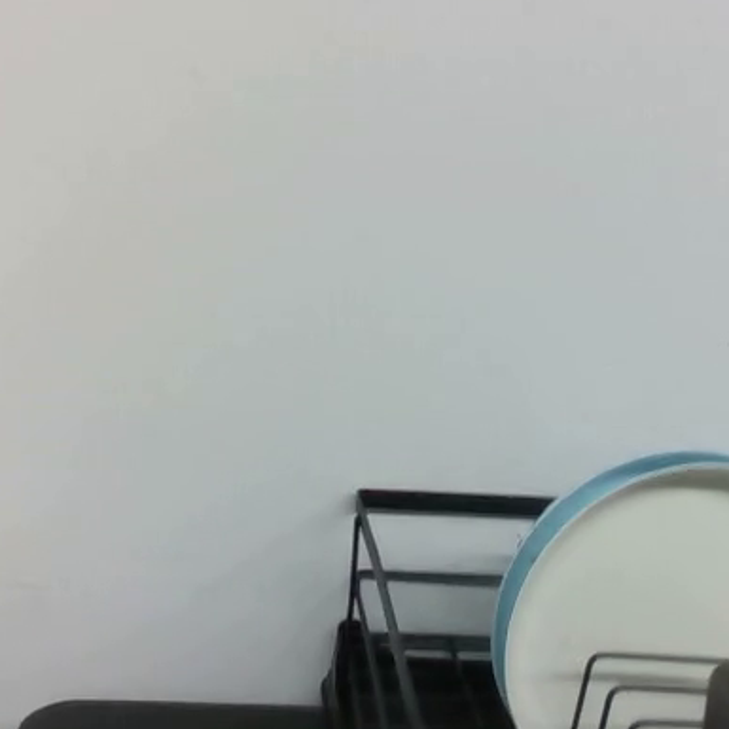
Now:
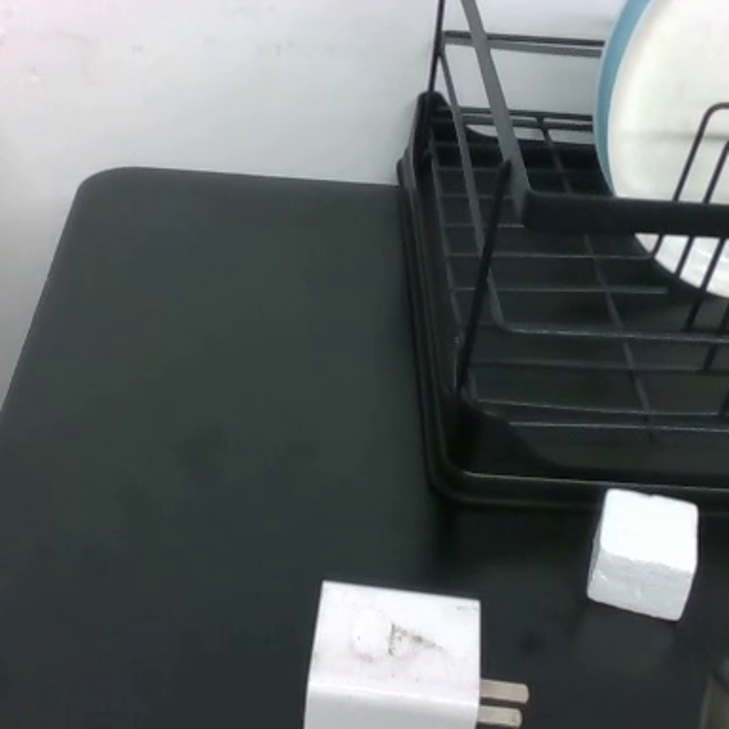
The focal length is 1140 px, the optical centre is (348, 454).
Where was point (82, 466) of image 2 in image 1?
out of view
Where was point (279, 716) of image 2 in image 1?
out of view
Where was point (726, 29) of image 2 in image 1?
[597, 588]
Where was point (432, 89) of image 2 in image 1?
[351, 619]
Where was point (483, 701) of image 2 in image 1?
out of view
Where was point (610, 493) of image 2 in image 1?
out of view
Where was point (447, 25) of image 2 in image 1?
[362, 566]
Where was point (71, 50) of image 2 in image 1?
[23, 597]
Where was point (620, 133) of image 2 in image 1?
[516, 676]
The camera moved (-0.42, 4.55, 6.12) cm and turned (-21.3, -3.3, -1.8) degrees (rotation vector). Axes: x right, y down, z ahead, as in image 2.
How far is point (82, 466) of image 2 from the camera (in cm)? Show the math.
Same point in image 1: out of view, so can't triangulate
Depth by eye ≈ 46.8 cm
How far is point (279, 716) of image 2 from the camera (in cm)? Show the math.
Same point in image 1: out of view, so can't triangulate
Depth by eye ≈ 37.7 cm
